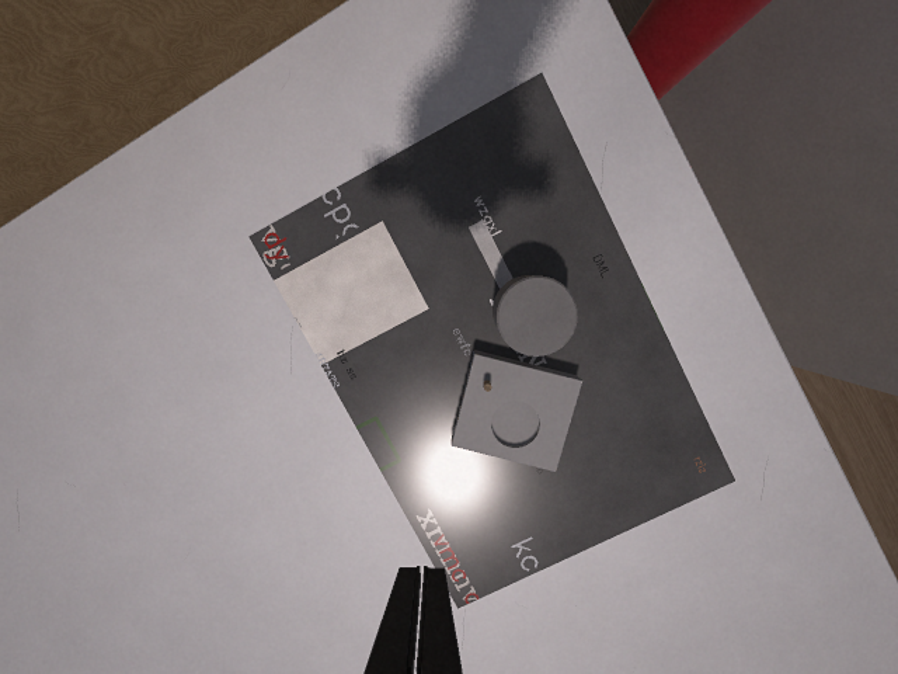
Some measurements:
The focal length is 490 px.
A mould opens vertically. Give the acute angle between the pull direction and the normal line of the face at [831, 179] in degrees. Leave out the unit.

90

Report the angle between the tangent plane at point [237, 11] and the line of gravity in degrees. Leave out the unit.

0

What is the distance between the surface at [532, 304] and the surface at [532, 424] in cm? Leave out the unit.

10.2

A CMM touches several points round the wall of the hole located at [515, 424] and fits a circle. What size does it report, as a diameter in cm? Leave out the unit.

3.7

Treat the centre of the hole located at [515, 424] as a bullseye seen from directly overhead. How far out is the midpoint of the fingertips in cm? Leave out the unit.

6.0

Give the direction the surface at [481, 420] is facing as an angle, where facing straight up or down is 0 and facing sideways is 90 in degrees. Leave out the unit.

0

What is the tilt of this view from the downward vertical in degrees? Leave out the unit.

8

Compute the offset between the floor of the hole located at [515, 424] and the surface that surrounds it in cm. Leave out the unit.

0.5

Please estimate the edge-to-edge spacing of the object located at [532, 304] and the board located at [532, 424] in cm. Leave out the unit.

1.3

